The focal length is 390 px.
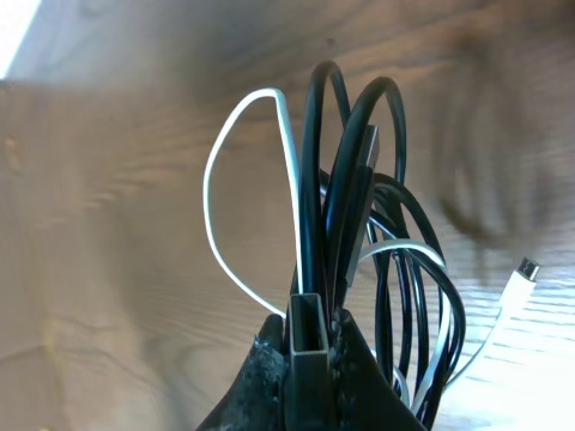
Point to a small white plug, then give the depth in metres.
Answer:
[525, 273], 0.190 metres

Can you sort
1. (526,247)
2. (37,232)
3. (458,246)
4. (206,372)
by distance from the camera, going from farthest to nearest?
1. (37,232)
2. (206,372)
3. (458,246)
4. (526,247)

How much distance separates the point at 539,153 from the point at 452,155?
4.1 centimetres

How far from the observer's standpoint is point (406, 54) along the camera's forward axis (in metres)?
0.216

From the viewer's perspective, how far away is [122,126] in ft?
1.569

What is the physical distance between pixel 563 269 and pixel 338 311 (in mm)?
144

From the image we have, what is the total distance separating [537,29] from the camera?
172 mm

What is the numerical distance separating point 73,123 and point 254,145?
0.416 meters

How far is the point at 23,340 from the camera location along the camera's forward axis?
866 mm

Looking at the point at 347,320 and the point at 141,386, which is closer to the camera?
the point at 347,320

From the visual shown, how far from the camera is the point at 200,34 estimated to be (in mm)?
345

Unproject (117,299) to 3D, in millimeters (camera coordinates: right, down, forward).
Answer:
(-248, 123, 574)

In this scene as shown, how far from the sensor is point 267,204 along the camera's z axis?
315 mm

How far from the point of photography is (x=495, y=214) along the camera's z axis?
0.642ft

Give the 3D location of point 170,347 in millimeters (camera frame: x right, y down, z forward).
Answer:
(-141, 161, 475)

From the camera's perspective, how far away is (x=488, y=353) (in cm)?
20.9

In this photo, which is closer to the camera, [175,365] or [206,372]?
[206,372]

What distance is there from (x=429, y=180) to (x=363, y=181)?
0.118m
